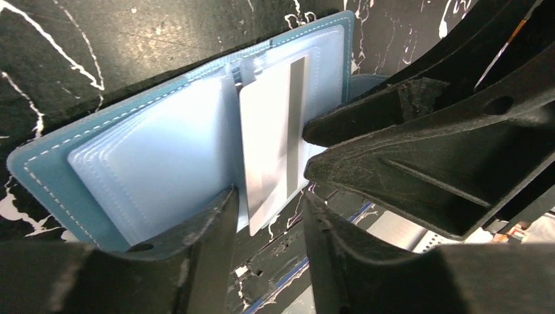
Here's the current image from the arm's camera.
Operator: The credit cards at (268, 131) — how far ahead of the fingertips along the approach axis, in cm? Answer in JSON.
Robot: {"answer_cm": 1.7}
